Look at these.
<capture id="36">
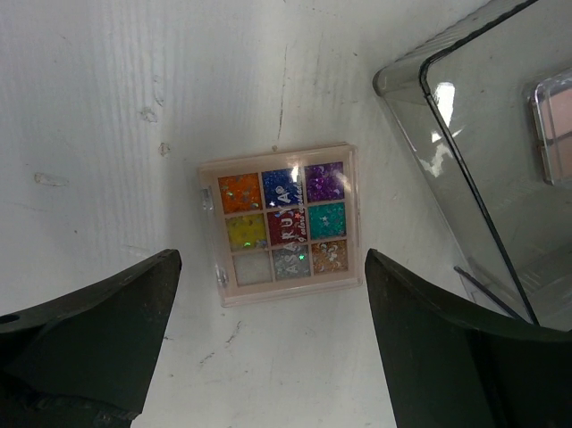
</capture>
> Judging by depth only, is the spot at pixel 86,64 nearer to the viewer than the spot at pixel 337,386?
yes
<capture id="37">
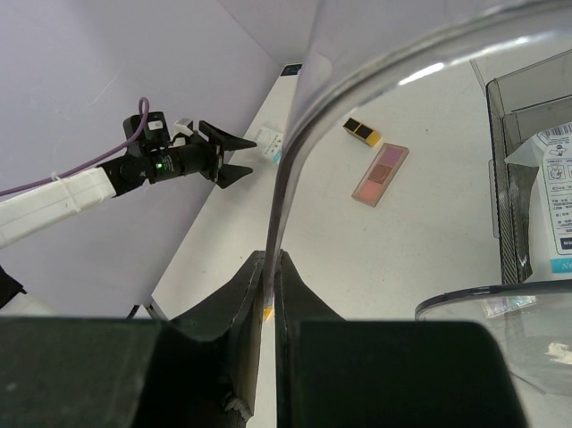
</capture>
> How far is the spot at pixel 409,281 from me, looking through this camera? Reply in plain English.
448 mm from the camera.
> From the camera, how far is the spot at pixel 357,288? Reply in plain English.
494 mm, roughly.
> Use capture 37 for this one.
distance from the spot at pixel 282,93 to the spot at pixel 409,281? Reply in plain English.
Looks like 606 mm.
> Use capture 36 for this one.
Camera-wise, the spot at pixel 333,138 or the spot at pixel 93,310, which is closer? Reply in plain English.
The spot at pixel 93,310 is closer to the camera.
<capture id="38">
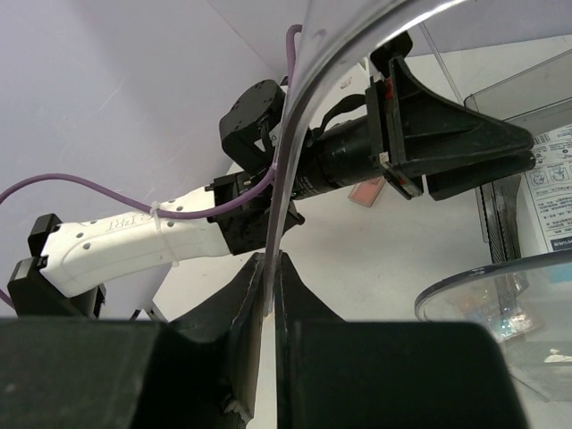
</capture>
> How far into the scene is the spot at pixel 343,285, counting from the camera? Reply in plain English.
It's roughly 525 mm from the lens.
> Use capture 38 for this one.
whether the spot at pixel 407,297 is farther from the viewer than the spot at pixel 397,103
yes
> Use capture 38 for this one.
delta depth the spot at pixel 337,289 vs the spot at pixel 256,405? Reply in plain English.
Just about 440 mm.
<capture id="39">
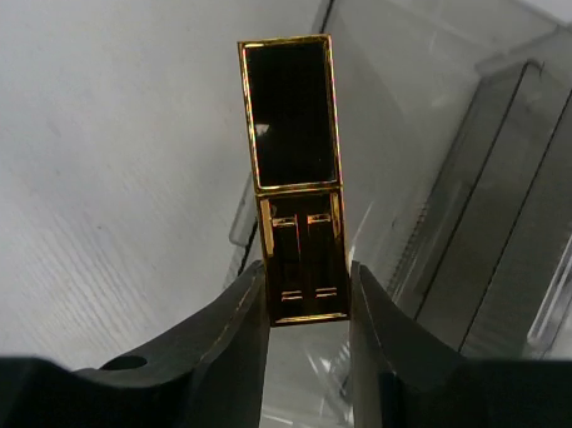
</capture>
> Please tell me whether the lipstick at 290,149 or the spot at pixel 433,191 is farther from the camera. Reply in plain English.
The spot at pixel 433,191, it's more distant.
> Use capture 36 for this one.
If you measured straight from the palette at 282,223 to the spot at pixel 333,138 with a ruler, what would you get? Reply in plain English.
About 45 mm.
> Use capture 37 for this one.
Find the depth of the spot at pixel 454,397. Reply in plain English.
Looks like 30 mm.
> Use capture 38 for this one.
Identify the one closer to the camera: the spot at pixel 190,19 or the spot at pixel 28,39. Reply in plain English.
I'd say the spot at pixel 28,39.
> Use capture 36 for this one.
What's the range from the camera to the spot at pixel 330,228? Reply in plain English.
That's 169 mm.
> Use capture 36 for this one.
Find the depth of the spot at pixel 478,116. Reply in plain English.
The camera is 161 mm from the spot at pixel 478,116.
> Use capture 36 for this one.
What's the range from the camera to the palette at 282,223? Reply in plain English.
I'd estimate 164 mm.
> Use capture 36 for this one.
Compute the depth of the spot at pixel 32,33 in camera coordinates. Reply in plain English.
It's about 131 mm away.
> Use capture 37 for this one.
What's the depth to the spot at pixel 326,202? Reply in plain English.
Maybe 610 mm.
